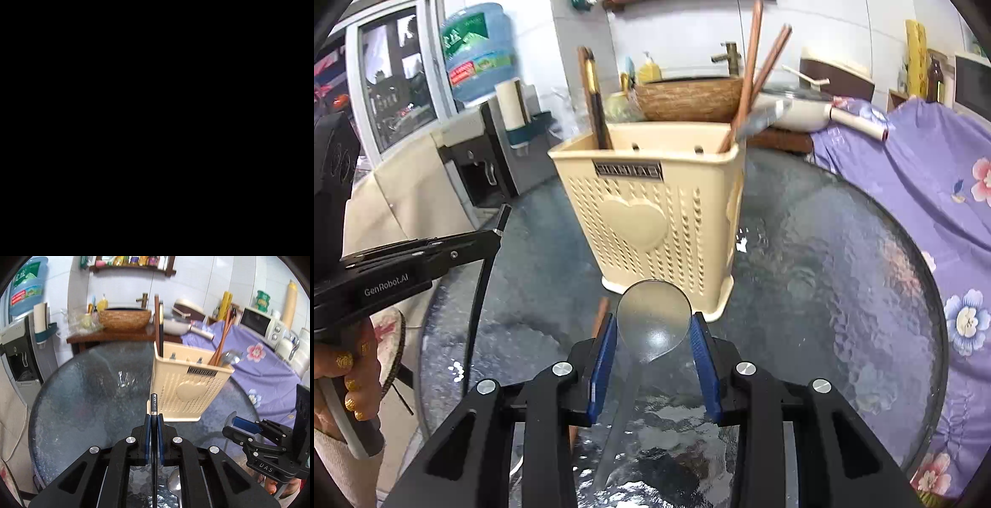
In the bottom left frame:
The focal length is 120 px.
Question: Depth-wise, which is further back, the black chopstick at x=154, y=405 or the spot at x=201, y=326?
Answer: The spot at x=201, y=326.

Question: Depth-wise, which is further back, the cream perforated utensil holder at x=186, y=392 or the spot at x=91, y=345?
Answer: The spot at x=91, y=345.

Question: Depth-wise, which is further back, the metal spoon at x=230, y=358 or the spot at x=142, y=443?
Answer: The metal spoon at x=230, y=358.

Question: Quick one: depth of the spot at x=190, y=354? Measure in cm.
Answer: 23.0 cm.

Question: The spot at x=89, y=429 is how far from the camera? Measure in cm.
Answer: 21.9 cm.

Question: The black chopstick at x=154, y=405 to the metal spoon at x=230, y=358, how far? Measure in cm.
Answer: 18.2 cm.

